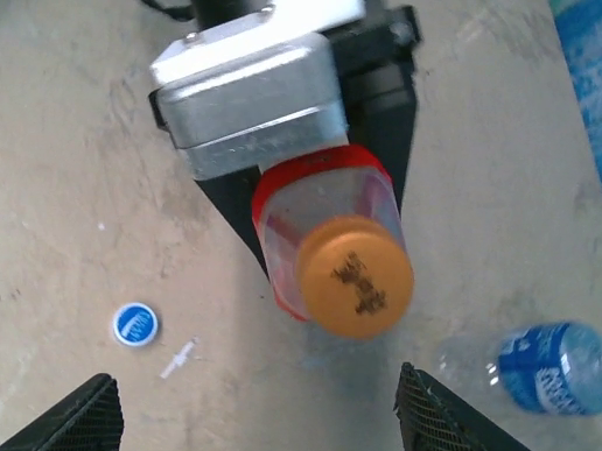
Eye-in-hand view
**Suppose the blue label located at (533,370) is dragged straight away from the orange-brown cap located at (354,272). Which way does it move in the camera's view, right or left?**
right

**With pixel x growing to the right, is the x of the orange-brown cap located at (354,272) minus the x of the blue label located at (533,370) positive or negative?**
negative

